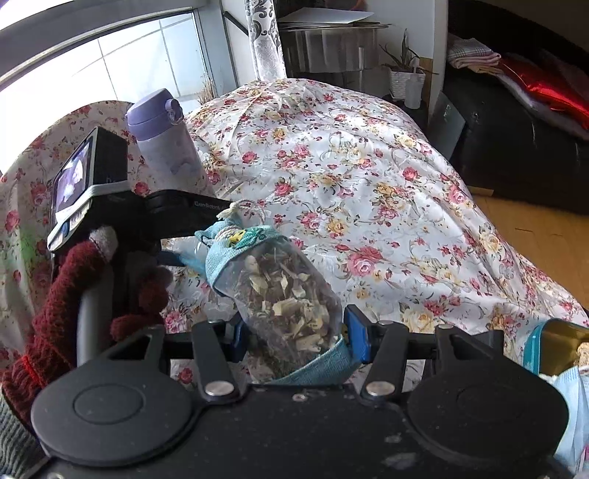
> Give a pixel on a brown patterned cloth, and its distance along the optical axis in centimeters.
I don't see a brown patterned cloth.
> What's the distance to the dark sofa from the camera position?
It's roughly 66.1 centimetres from the lens.
> Point to a floral cloth.
(x=368, y=192)
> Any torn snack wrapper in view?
No.
